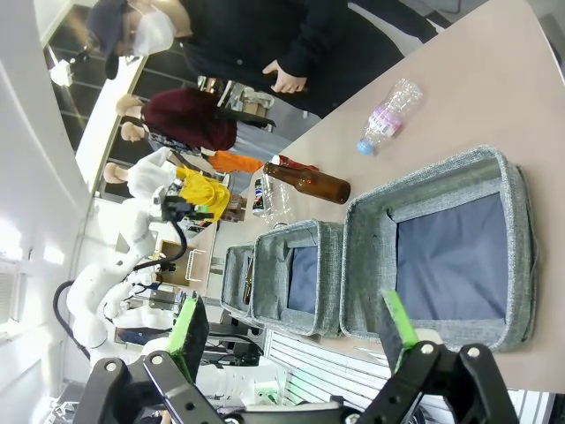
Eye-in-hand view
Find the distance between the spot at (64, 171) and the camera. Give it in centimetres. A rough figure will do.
369 cm.

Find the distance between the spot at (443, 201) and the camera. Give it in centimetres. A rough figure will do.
43 cm.

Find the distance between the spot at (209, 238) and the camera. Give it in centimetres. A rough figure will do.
252 cm.

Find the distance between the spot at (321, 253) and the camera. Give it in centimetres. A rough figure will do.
57 cm.

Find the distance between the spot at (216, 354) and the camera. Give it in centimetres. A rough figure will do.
253 cm.

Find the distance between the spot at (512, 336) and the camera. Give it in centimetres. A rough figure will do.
24 cm.

